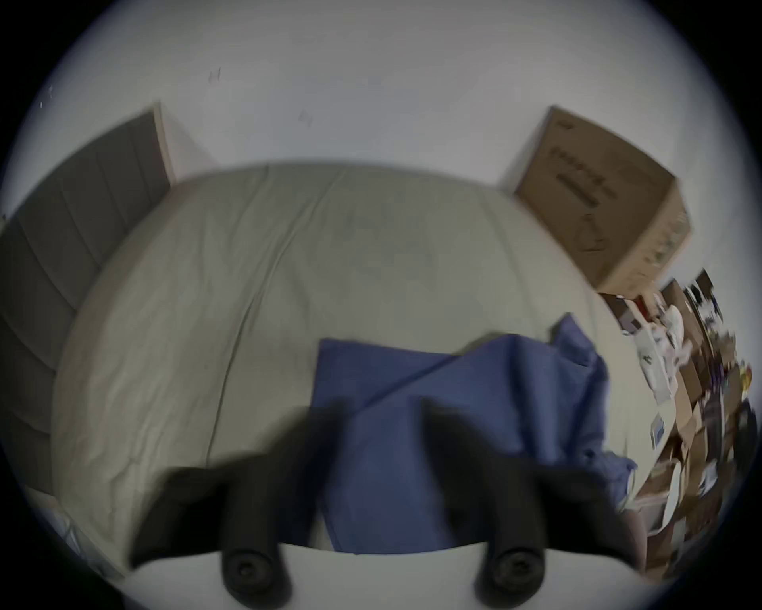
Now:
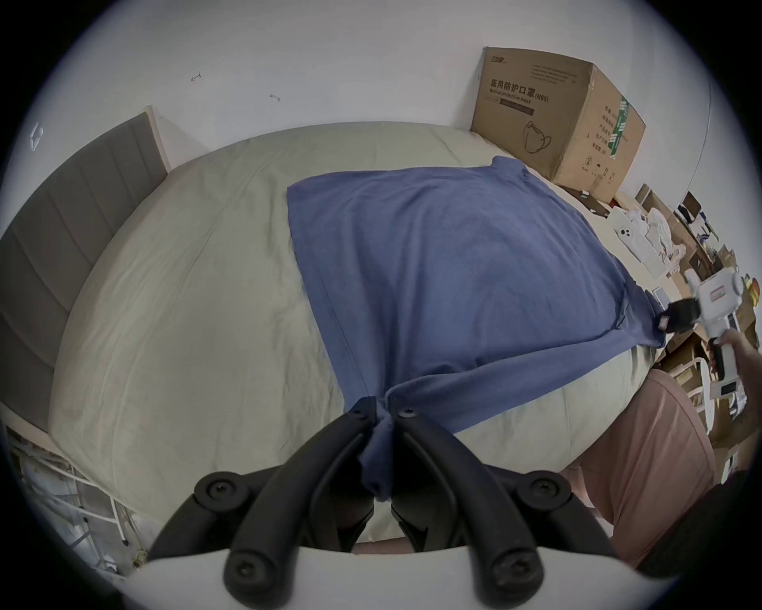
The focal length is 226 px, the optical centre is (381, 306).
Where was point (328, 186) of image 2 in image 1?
[379, 353]
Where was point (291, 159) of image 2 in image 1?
[317, 240]
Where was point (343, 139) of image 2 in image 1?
[385, 205]
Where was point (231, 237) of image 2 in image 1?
[249, 433]
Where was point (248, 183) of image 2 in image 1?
[255, 287]
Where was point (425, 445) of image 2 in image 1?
on the gripper
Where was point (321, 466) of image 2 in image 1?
on the gripper
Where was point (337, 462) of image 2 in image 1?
on the gripper
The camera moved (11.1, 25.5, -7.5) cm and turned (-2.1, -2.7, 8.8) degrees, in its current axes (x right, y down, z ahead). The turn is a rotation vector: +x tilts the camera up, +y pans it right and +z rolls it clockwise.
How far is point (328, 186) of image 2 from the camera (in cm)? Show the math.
Same point in image 1: (379, 353)
Lens distortion: too large to triangulate
Depth ≈ 35.3 cm
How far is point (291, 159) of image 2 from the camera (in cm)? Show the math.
Same point in image 1: (317, 240)
Lens distortion: too large to triangulate
Depth ≈ 46.3 cm
